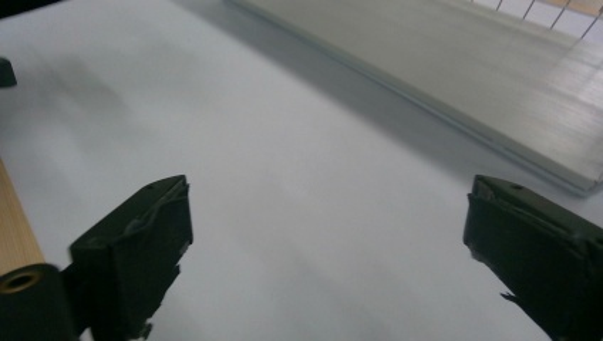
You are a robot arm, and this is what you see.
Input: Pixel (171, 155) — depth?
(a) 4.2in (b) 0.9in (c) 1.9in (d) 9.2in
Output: d
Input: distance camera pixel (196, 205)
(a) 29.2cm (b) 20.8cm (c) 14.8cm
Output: b
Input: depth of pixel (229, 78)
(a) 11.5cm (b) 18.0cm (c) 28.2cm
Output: c
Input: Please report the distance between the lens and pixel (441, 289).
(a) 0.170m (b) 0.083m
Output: a
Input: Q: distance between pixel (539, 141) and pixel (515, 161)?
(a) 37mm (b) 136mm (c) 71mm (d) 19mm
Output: d
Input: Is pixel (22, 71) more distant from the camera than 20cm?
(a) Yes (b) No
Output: a
